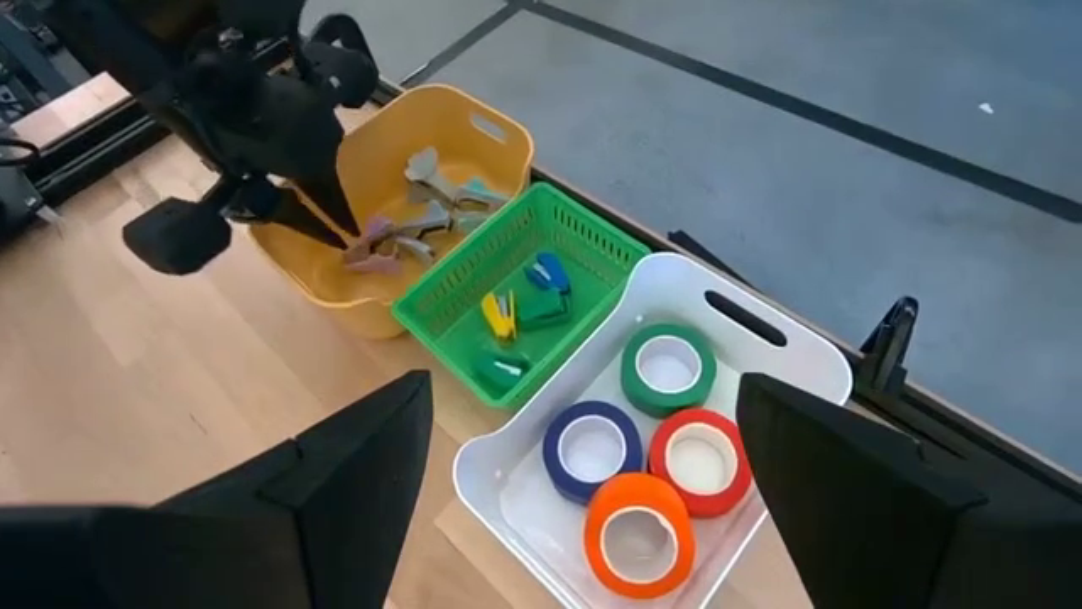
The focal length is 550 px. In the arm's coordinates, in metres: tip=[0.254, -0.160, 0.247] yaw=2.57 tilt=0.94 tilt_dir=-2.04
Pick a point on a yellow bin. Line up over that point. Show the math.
Yellow bin: pixel (381, 161)
Spot straight below the gripper: (615, 560)
Offset right in the picture ≈ -0.177 m
Offset up in the picture ≈ 0.314 m
Picture right, in the arm's axes = (cos(yaw), sin(yaw)) = (cos(2.57), sin(2.57)) = (-0.841, 0.541)
Picture up, in the arm's axes = (-sin(yaw), cos(yaw)) = (-0.541, -0.841)
Move = offset right × picture right + offset up × picture up = -0.177 × (-0.841, 0.541) + 0.314 × (-0.541, -0.841) = (-0.021, -0.360) m
New position = tip + move = (0.254, -0.160) + (-0.021, -0.360) = (0.233, -0.520) m
Length of the move = √((-0.021)² + (-0.360)²) = 0.361 m
Lined up to begin with (within 0.02 m)? 0.361 ≥ 0.02, so no
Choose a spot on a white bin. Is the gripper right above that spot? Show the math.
White bin: pixel (795, 362)
Spot straight below the gripper: (615, 560)
Offset right in the picture ≈ 0.114 m
Offset up in the picture ≈ 0.103 m
Picture right, in the arm's axes = (cos(yaw), sin(yaw)) = (cos(2.57), sin(2.57)) = (-0.841, 0.541)
Picture up, in the arm's axes = (-sin(yaw), cos(yaw)) = (-0.541, -0.841)
Move = offset right × picture right + offset up × picture up = 0.114 × (-0.841, 0.541) + 0.103 × (-0.541, -0.841) = (-0.152, -0.025) m
New position = tip + move = (0.254, -0.160) + (-0.152, -0.025) = (0.102, -0.185) m
Length of the move = √((-0.152)² + (-0.025)²) = 0.154 m
Lined up (within 0.02 m)? 0.154 ≥ 0.02, so no
